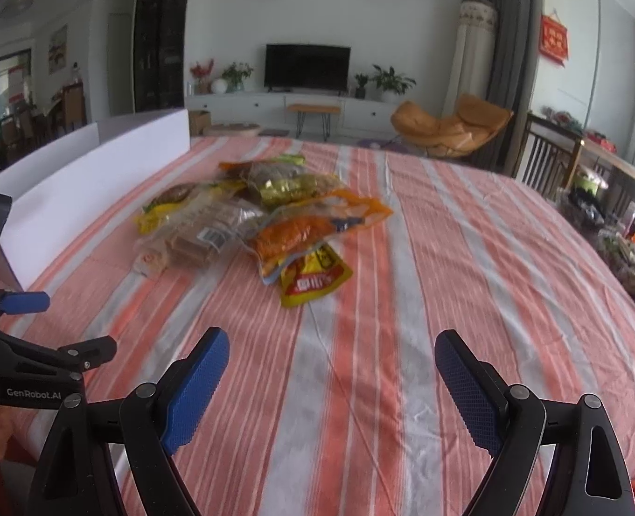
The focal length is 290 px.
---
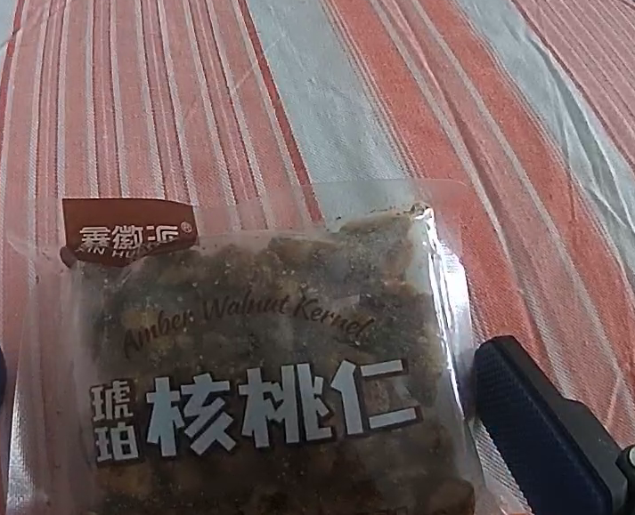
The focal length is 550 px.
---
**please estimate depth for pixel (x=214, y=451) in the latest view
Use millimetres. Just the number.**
85

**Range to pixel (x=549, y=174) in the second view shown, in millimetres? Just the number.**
149

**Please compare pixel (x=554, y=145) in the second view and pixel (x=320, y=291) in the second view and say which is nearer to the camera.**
pixel (x=320, y=291) in the second view

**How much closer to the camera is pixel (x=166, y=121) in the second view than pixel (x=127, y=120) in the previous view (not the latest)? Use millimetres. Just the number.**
368

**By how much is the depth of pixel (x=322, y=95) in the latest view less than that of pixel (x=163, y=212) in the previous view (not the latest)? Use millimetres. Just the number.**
155

